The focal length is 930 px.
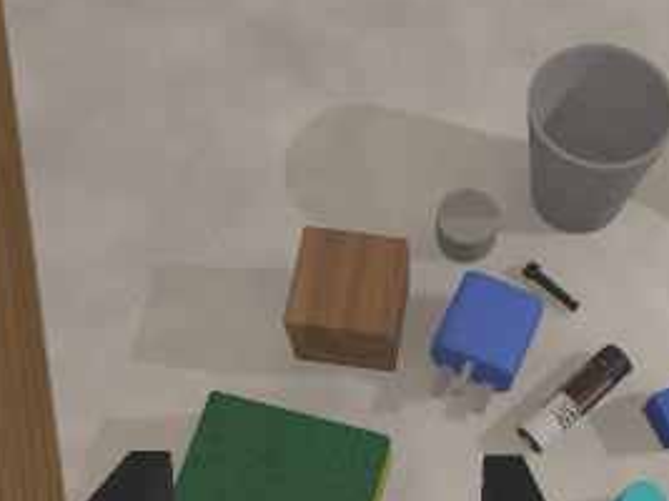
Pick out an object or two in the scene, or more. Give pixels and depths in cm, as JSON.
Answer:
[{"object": "sponge", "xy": [284, 479], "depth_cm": 41.8}, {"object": "battery", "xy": [575, 399], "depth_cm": 44.1}, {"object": "plug", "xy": [484, 336], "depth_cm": 44.1}]

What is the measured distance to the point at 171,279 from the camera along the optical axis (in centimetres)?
51.1

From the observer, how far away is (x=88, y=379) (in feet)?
1.602

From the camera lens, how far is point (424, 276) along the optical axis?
1.636 ft

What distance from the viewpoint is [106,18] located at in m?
0.596

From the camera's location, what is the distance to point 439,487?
446 millimetres

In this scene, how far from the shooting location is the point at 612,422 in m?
0.453

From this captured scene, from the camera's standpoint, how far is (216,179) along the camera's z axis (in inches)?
21.16
